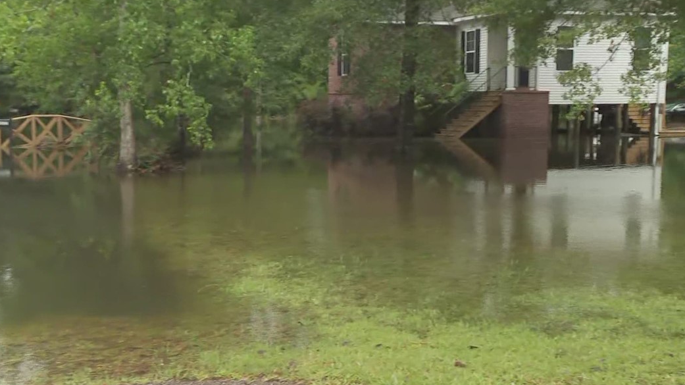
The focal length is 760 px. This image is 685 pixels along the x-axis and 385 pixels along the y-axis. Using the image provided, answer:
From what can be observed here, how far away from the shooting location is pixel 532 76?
28.3m

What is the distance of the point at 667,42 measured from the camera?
16.6m

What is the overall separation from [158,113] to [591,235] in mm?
11238

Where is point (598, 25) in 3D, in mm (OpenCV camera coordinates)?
(5852, -3807, 17335)

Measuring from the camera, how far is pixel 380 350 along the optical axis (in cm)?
557

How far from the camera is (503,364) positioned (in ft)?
17.0

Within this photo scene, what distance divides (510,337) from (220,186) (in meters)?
10.4

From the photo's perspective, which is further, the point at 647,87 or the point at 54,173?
the point at 647,87

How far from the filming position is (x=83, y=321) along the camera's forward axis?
22.0ft

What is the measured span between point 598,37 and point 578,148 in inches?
314

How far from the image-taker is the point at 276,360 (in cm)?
544

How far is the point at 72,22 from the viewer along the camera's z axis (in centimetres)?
1604

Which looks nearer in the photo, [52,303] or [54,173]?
[52,303]

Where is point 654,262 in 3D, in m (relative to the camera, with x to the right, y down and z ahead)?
(3.55, 0.80, 8.65)

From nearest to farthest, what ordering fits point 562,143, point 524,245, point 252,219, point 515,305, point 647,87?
point 515,305 < point 524,245 < point 252,219 < point 647,87 < point 562,143

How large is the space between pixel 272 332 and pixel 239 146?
2007cm

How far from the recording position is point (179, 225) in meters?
11.3

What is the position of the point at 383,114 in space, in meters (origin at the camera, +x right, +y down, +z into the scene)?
(1.65, -3.11, 30.07)

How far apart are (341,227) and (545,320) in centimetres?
506

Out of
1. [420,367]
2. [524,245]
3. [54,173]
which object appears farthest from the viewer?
[54,173]

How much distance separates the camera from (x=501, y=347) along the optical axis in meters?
5.61

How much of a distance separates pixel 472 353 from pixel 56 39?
13.7 meters

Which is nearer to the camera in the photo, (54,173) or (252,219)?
(252,219)
